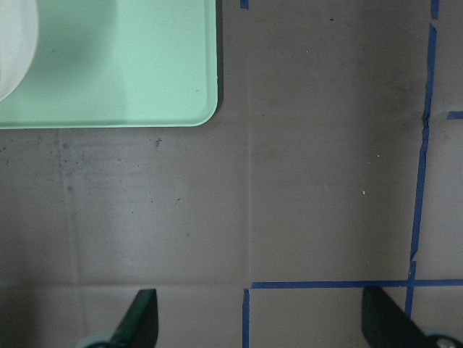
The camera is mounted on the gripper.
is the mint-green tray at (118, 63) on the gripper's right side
no
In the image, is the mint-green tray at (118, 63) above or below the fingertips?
above
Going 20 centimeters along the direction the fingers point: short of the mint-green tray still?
yes
